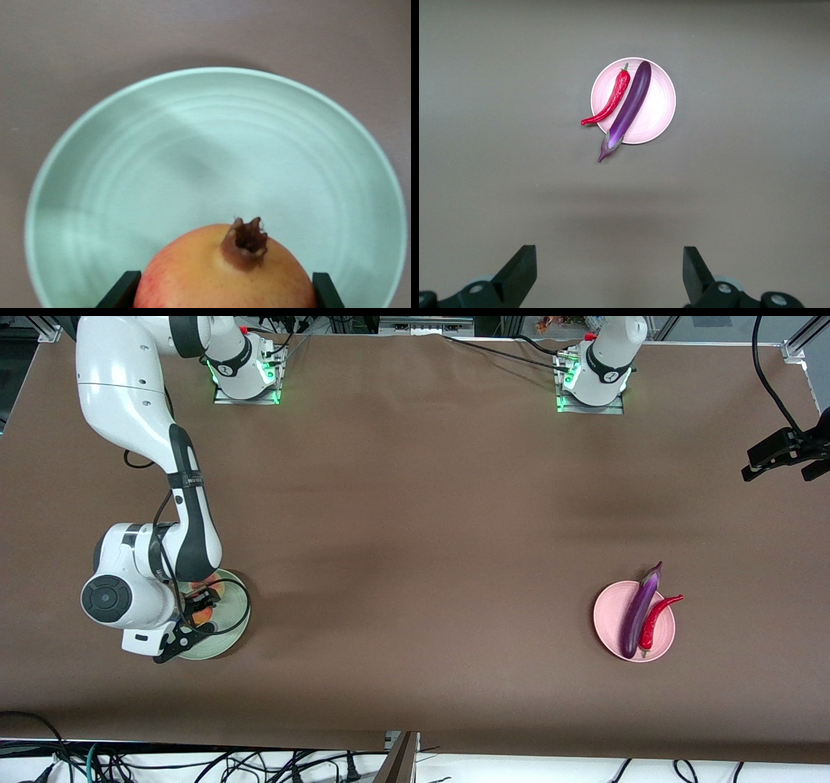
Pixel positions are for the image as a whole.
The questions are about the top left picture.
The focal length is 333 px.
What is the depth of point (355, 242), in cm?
22.2
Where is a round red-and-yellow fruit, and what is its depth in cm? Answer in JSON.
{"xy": [223, 307], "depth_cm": 10.8}
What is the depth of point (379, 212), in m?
0.211
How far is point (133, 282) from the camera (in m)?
0.141
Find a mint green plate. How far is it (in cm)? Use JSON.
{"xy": [214, 152], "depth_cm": 20.5}
